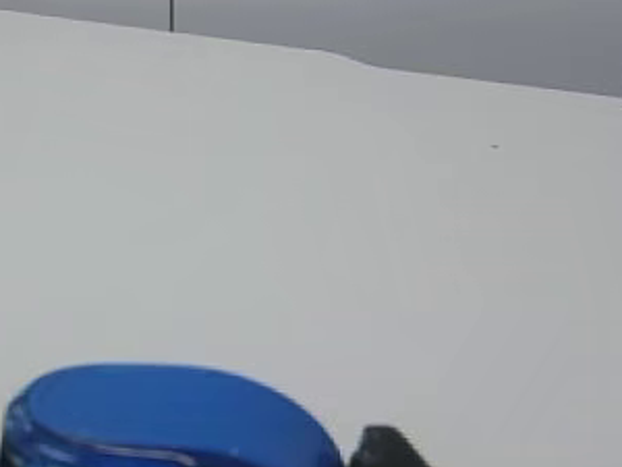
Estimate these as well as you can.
The camera sees the surface at 5,104 at a depth of 72.1 centimeters.
The estimated depth of the surface at 386,245 from the camera is 54.1 centimeters.
The z-distance from the camera to the surface at 598,233 is 56.7 centimeters.
Between the surface at 386,210 and the surface at 477,295, the one lying at greater depth is the surface at 386,210.
In camera coordinates, the surface at 291,347 has a depth of 44.9 centimeters.
